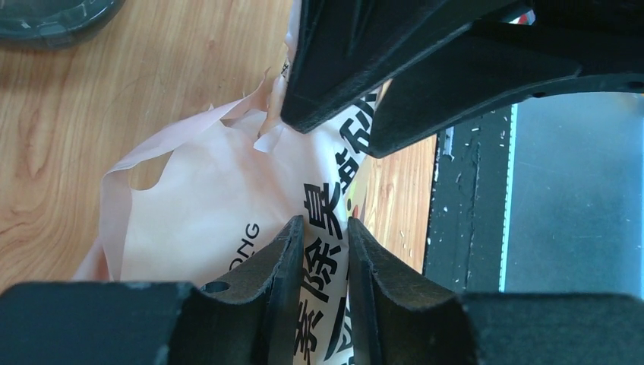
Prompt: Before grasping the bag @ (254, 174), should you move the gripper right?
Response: no

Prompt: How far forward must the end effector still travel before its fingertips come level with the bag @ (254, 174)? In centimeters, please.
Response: about 1.5 centimeters

